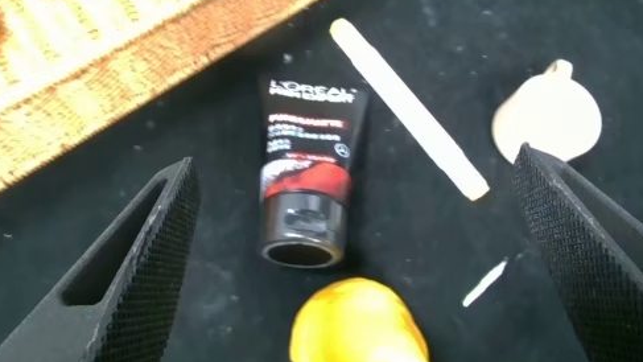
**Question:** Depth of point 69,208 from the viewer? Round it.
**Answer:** 26 cm

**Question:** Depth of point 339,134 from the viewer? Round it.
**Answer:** 26 cm

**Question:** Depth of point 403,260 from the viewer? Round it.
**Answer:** 27 cm

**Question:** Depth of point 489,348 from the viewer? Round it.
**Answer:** 26 cm

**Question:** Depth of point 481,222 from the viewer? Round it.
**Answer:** 28 cm

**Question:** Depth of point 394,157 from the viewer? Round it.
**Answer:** 29 cm

